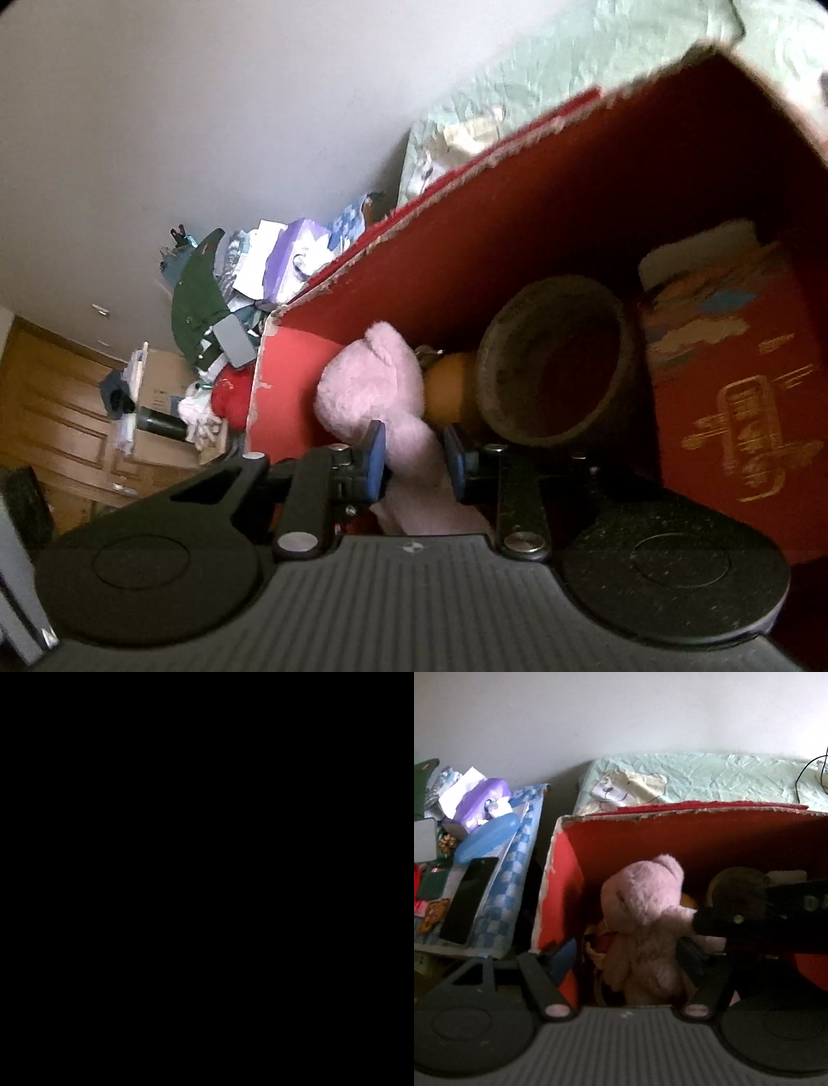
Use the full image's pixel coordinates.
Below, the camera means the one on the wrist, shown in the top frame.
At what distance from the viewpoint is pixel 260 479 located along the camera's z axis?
76 mm

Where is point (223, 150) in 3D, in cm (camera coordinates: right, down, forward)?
(-35.9, -34.4, 59.0)

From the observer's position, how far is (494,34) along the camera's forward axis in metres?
0.39

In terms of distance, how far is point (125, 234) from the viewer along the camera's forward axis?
2.619 ft

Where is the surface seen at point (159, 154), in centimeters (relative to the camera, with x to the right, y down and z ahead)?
(-51.7, -36.2, 58.3)

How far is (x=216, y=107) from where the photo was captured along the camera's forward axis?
505mm

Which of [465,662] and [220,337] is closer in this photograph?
[465,662]

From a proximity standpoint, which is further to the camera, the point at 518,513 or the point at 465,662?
the point at 518,513

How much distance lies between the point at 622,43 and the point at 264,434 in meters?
0.48

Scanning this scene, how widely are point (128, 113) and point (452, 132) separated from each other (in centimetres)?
60.9

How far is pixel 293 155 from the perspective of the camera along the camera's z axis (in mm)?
613

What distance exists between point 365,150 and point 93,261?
1.01 m

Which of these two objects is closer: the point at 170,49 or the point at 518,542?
the point at 518,542

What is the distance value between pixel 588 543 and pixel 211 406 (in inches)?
30.73

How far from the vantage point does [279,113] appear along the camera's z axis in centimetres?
52.8

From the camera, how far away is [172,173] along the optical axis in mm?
632

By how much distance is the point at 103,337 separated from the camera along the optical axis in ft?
4.86
